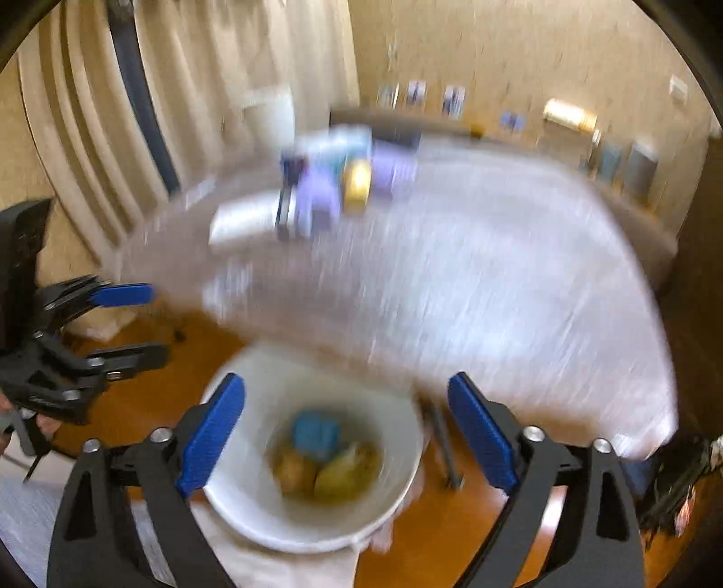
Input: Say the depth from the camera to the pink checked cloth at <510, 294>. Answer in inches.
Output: I don't see a pink checked cloth.
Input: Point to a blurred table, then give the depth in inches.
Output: <497, 281>, 7.3 in
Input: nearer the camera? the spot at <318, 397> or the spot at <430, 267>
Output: When the spot at <318, 397> and the spot at <430, 267> are compared by distance to the camera, the closer is the spot at <430, 267>.
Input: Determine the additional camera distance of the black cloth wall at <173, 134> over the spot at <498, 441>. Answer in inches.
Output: The camera can't see the black cloth wall from here.
